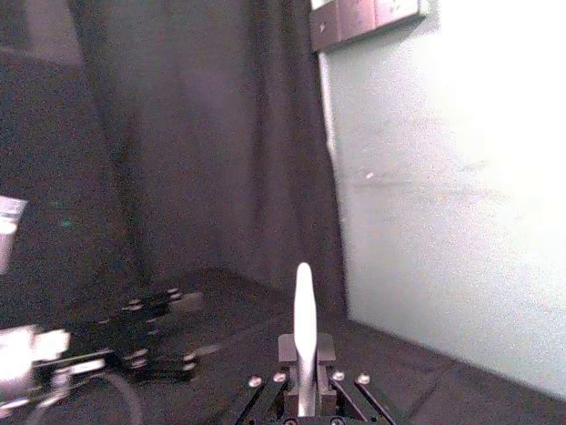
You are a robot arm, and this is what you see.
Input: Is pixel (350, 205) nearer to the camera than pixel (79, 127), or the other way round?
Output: Pixel (79, 127), I think.
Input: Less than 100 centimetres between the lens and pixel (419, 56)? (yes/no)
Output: Yes.
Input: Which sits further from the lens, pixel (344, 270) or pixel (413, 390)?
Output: Looks like pixel (344, 270).
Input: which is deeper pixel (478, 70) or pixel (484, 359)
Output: It would be pixel (484, 359).
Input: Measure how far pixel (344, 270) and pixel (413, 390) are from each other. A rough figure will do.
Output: 53 centimetres or so.
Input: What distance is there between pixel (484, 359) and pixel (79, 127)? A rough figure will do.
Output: My estimate is 91 centimetres.
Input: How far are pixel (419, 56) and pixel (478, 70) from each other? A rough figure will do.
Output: ~11 centimetres
